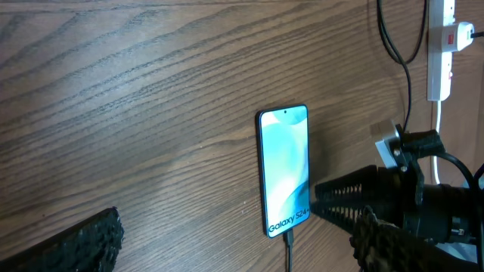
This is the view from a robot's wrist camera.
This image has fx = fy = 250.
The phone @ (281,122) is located 19.8 centimeters from the end effector's fingertips.
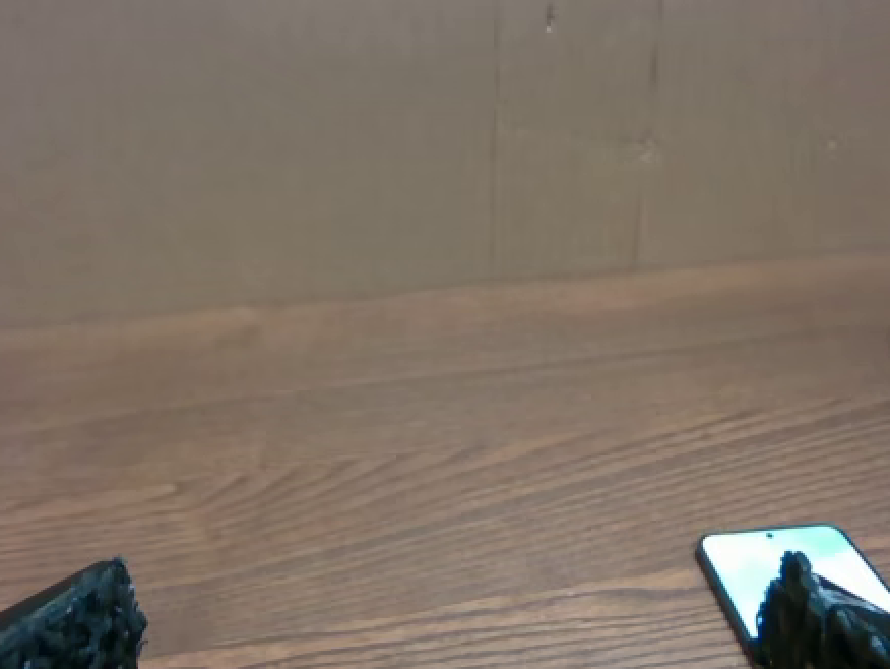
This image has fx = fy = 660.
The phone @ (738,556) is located 26.6 centimeters from the end effector's fingertips.
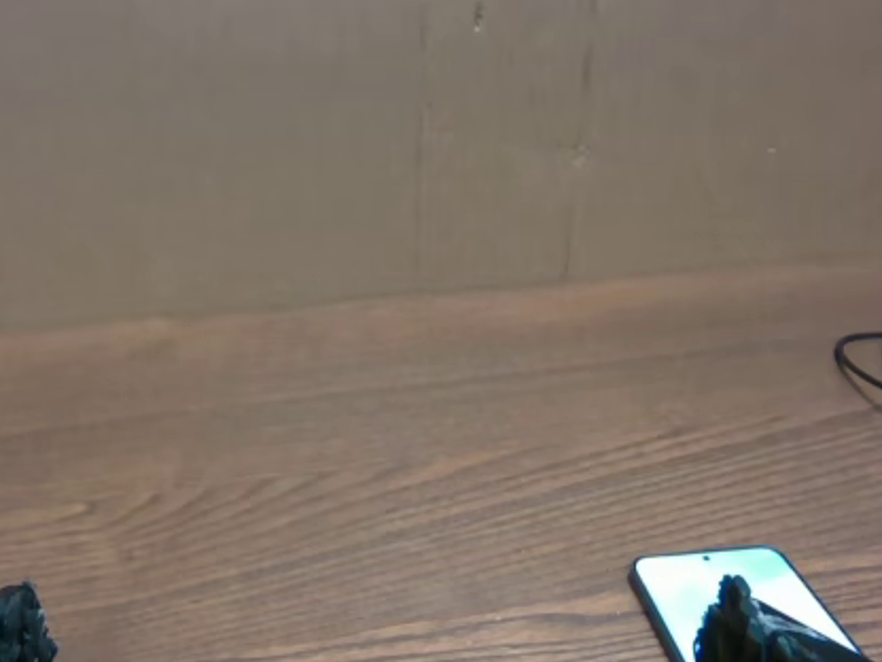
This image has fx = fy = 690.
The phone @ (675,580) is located 26.5 centimeters from the end effector's fingertips.
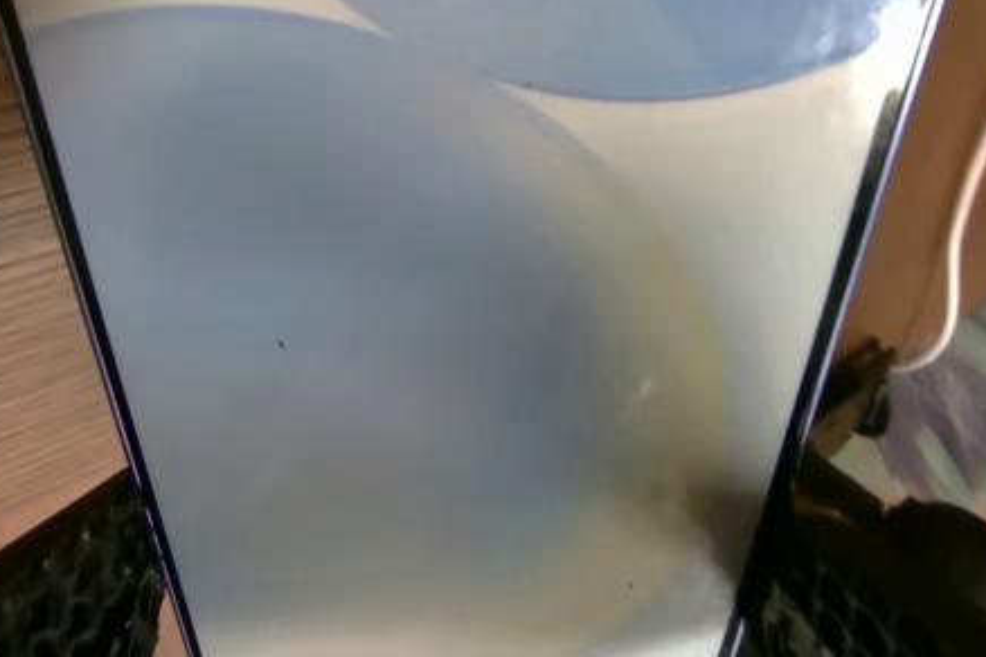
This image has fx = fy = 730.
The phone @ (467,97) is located 5.7 centimeters from the end effector's fingertips.
